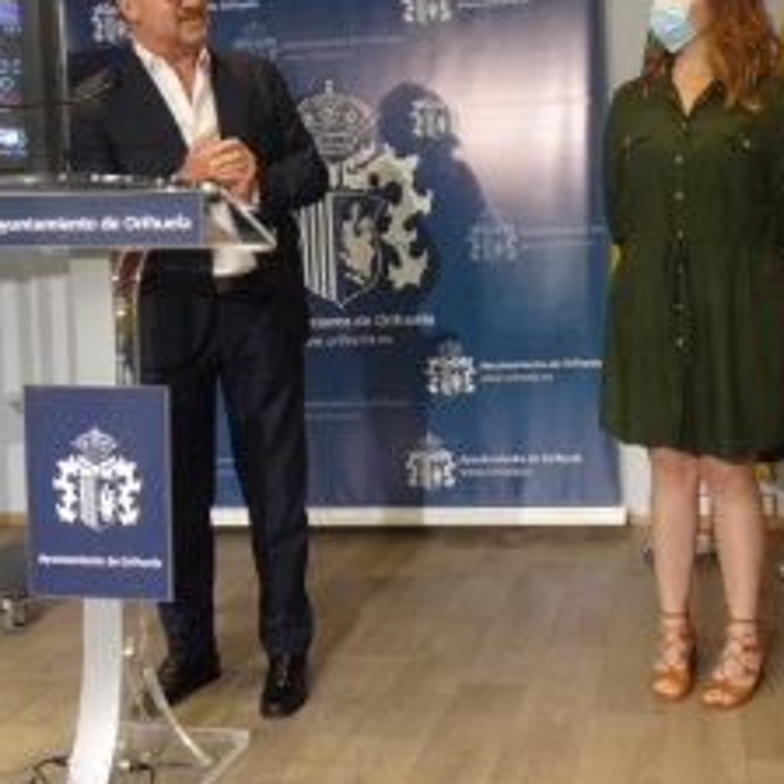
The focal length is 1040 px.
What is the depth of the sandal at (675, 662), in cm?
243.2
